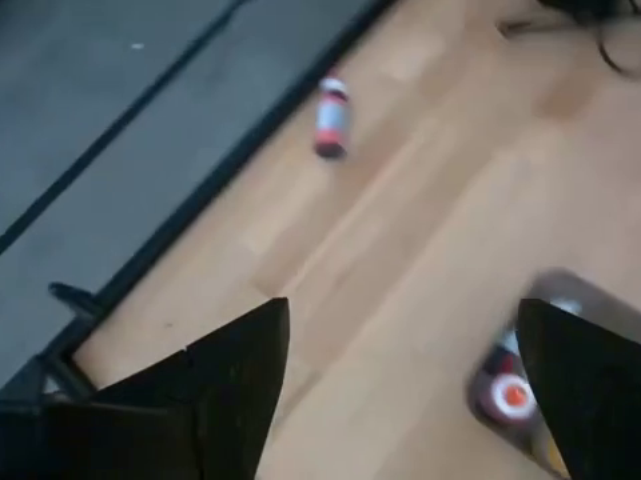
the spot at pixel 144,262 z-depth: 0.50m
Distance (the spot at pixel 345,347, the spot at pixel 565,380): 0.37m
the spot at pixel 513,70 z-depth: 0.51m
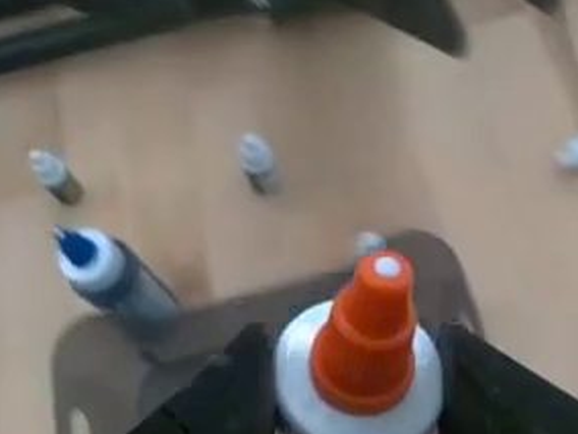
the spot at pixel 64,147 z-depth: 0.47m
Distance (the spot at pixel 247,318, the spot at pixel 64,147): 0.19m
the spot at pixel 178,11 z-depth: 0.48m
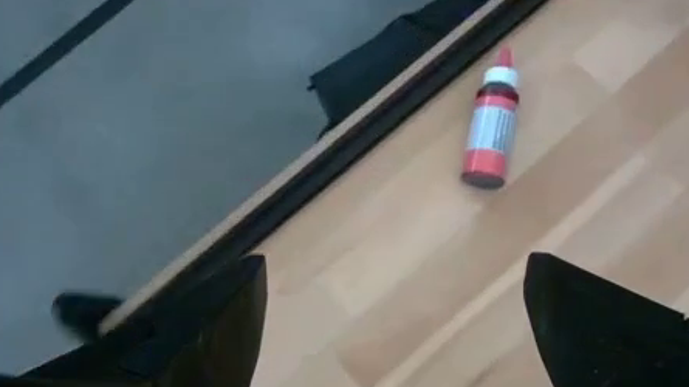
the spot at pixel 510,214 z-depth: 0.40m
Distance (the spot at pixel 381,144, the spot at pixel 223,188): 0.99m
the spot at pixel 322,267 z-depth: 0.41m
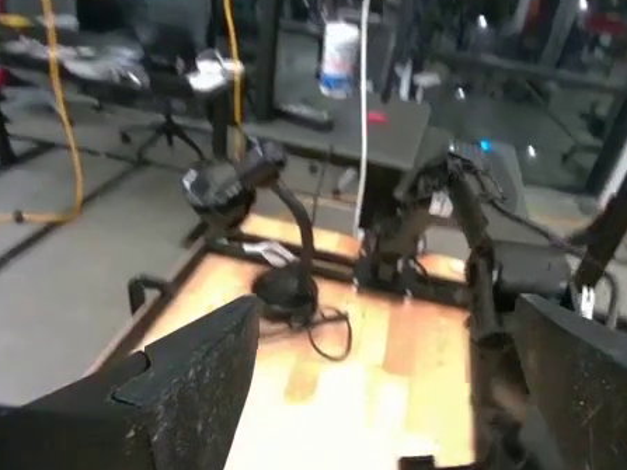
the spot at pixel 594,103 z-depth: 3.49m
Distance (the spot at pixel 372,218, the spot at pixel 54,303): 1.48m
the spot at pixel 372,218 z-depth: 1.19m
